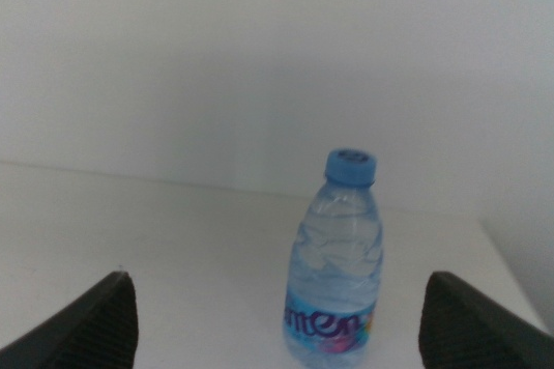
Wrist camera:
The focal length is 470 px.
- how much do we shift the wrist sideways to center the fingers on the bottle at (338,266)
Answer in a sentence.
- I need to move sideways to line up with the bottle at (338,266), and the move is 0.049 meters right.
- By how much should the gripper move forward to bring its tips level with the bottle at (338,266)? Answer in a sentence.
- The approach-axis offset between the TCP and the bottle at (338,266) is 0.172 meters.
